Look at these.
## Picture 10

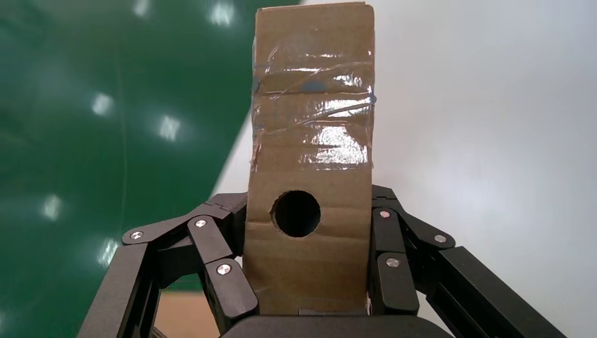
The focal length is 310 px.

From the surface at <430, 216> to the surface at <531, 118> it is 7.8 inches.
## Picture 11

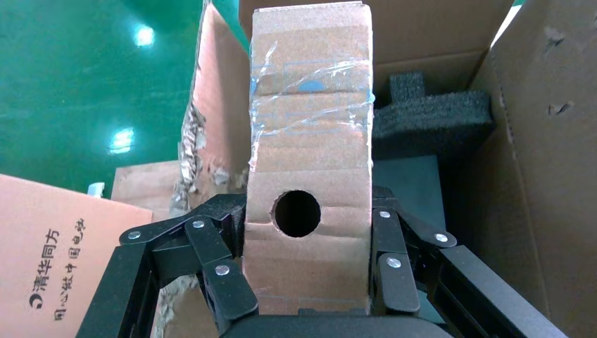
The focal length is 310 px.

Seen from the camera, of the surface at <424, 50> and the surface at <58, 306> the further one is the surface at <58, 306>.
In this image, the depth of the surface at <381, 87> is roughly 16.8 inches.
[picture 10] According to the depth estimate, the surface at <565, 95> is 16.6 inches from the camera.
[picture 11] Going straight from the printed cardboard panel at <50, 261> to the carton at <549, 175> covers 40.1 inches.
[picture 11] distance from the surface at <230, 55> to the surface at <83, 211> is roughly 31.4 inches
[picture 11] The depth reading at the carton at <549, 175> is 10.6 inches.
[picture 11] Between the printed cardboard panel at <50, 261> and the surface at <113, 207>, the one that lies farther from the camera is the surface at <113, 207>.
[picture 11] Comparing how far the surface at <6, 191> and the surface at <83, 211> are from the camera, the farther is the surface at <83, 211>.
